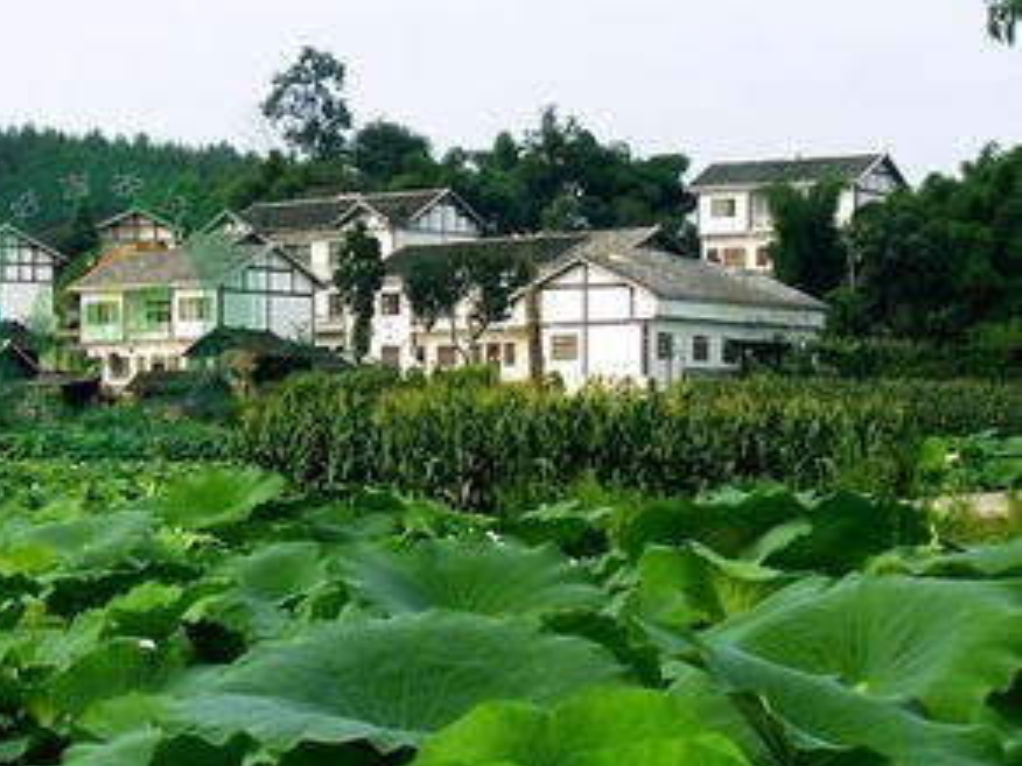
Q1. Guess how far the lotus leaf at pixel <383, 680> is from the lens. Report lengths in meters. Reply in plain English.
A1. The camera is separated from the lotus leaf at pixel <383, 680> by 3.501 meters.

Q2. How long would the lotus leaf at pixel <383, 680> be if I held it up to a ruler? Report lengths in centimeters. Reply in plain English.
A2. Measured end to end, the lotus leaf at pixel <383, 680> is approximately 48.9 centimeters.

